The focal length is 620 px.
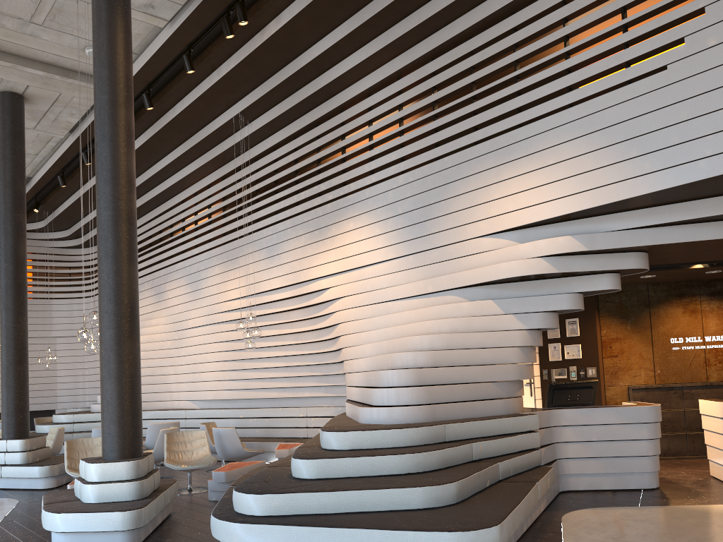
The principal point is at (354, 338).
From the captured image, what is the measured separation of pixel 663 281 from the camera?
8935 millimetres

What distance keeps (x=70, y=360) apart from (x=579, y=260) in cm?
1481

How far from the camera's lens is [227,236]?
11332 mm

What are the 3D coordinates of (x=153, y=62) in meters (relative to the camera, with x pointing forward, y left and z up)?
(8.79, 2.83, 3.90)

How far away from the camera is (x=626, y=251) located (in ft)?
21.0

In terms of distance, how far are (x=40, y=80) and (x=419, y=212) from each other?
20.1 feet

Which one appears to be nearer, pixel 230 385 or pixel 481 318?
pixel 481 318

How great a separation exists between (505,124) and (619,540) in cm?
432

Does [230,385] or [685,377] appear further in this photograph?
[230,385]

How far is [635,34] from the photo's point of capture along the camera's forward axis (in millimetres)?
5634

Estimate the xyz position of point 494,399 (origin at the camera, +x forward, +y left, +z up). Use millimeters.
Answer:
(6730, -1517, -657)

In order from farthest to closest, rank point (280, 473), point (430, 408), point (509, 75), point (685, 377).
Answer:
1. point (685, 377)
2. point (509, 75)
3. point (430, 408)
4. point (280, 473)

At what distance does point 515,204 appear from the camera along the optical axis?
6.61m

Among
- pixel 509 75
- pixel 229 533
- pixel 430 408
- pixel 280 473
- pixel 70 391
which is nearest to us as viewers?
pixel 229 533

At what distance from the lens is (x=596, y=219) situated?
20.6ft

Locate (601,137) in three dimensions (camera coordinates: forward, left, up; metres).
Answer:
(5.88, -2.33, 1.90)

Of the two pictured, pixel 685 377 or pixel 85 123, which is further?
pixel 85 123

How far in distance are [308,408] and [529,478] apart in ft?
18.0

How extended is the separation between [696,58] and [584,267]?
2054 millimetres

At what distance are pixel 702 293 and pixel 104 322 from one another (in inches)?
313

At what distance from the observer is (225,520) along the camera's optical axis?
461 cm

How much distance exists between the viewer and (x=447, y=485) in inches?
185

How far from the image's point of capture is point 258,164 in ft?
35.1
